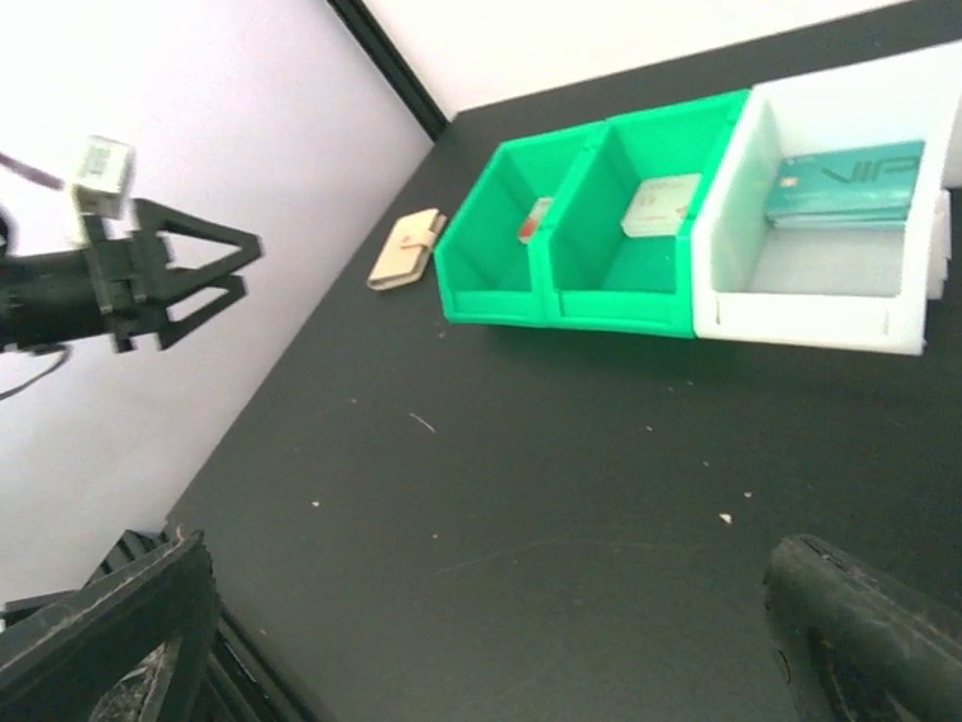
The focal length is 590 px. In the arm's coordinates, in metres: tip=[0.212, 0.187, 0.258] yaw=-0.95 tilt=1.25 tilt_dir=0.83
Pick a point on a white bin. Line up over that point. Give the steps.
White bin: pixel (863, 269)
Spot straight below the gripper: below the picture
Error right in the picture ≈ 0.126 m
Error up in the picture ≈ 0.255 m
Picture right, in the arm's axes = (cos(yaw), sin(yaw)) = (cos(-0.95), sin(-0.95)) = (0.582, -0.813)
Picture up, in the arm's axes = (-sin(yaw), cos(yaw)) = (0.813, 0.582)
Move = error right * picture right + error up * picture up = 0.126 * (0.582, -0.813) + 0.255 * (0.813, 0.582) = (0.281, 0.046) m
Target = tip + move = (0.212, 0.187) + (0.281, 0.046) = (0.493, 0.233) m
Distance to move = sqrt(0.281^2 + 0.046^2) = 0.285 m
Lined up before the move (within 0.02 m)? 0.285 >= 0.02, so no
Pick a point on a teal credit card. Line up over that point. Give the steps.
Teal credit card: pixel (860, 179)
Spot straight below the gripper: below the picture
Error right in the picture ≈ 0.150 m
Error up in the picture ≈ 0.317 m
Picture right, in the arm's axes = (cos(yaw), sin(yaw)) = (cos(-0.95), sin(-0.95)) = (0.582, -0.813)
Picture up, in the arm's axes = (-sin(yaw), cos(yaw)) = (0.813, 0.582)
Move = error right * picture right + error up * picture up = 0.150 * (0.582, -0.813) + 0.317 * (0.813, 0.582) = (0.345, 0.063) m
Target = tip + move = (0.212, 0.187) + (0.345, 0.063) = (0.557, 0.250) m
Distance to move = sqrt(0.345^2 + 0.063^2) = 0.351 m
Lined up before the move (within 0.02 m)? 0.351 >= 0.02, so no
